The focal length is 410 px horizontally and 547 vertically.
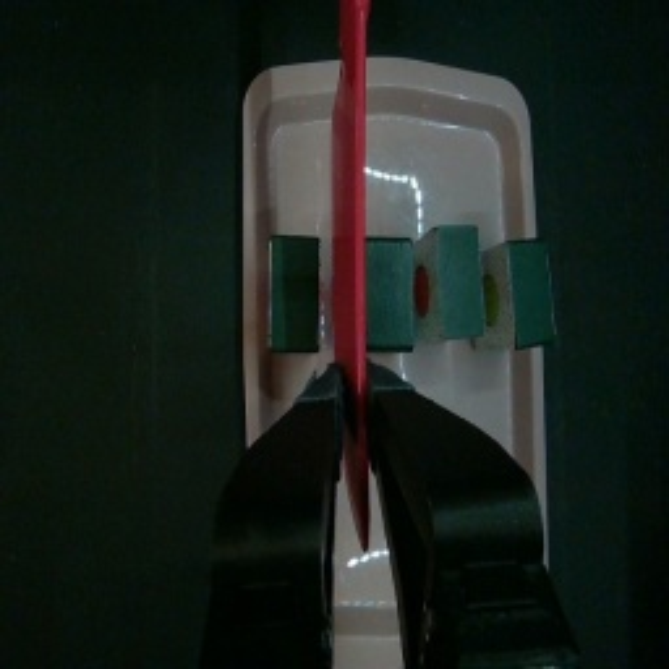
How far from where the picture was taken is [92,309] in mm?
193

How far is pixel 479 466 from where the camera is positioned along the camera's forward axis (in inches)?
3.12

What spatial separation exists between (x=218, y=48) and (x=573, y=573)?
0.940 feet

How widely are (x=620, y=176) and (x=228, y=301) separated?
9.29 inches

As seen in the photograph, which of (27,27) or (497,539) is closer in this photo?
(497,539)

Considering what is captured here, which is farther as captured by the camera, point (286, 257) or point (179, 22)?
point (179, 22)

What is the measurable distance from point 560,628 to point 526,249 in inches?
5.88

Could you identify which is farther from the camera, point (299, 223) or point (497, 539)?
point (299, 223)

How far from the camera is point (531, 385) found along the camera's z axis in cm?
21.6

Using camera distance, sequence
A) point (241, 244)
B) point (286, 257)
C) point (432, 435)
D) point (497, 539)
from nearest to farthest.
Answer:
point (497, 539) < point (432, 435) < point (286, 257) < point (241, 244)

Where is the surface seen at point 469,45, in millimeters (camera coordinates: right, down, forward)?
(75, -123, 232)

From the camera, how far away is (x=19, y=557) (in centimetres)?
18.3

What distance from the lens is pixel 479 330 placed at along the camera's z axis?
18.1 centimetres

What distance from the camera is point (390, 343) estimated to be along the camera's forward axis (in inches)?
7.03

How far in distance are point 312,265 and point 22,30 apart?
165 mm

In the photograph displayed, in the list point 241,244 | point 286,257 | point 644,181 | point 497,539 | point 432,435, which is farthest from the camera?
point 644,181

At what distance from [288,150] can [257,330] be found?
7.2 cm

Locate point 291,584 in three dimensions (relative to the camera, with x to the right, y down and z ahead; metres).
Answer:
(-0.008, 0.032, 0.070)

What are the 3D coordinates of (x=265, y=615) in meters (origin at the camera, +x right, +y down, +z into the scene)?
(-0.012, 0.035, 0.067)

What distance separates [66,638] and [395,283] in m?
0.19

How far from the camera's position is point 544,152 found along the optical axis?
23.7 cm

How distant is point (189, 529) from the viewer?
0.641 feet

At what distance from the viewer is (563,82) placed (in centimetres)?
24.1
